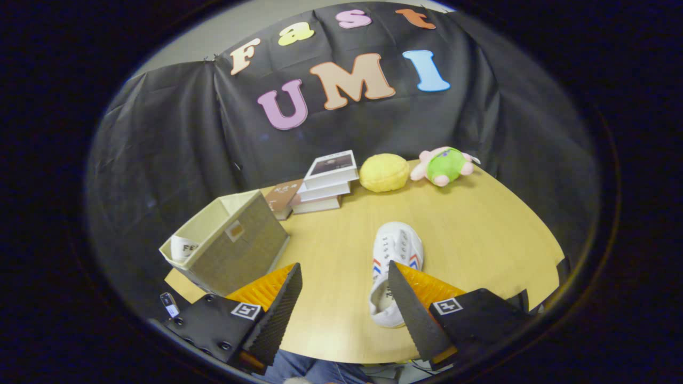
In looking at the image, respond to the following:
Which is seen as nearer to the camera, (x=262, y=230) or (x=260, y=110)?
(x=262, y=230)

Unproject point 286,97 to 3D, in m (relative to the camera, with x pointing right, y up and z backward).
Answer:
(-0.351, 0.692, -0.840)

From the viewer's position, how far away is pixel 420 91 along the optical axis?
26.69 inches

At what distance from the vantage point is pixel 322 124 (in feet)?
2.975

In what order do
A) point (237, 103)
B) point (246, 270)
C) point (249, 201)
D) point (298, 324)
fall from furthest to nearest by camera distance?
1. point (237, 103)
2. point (249, 201)
3. point (246, 270)
4. point (298, 324)

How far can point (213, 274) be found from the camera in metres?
0.208

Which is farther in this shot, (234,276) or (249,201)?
(249,201)

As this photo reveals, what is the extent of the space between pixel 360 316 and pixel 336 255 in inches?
6.56

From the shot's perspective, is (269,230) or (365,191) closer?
(269,230)

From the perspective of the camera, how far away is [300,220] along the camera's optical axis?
54.7 centimetres

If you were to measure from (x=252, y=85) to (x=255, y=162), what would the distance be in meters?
0.655

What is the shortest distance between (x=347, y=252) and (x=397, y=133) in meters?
0.763

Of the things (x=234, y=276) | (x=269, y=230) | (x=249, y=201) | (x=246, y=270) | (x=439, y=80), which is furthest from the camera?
(x=439, y=80)

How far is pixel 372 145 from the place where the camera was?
919 mm

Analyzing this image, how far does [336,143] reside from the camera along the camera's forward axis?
3.142 ft

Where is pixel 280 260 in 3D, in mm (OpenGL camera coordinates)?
(-159, -173, -388)

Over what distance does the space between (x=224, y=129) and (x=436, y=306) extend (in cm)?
138.2

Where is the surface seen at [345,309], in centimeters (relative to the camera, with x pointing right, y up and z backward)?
(0.0, -20.8, -23.2)

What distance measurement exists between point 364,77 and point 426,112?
387mm

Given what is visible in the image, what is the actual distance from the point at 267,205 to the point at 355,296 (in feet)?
1.003

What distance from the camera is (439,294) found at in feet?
0.262

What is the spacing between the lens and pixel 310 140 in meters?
0.977

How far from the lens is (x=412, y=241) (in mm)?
285
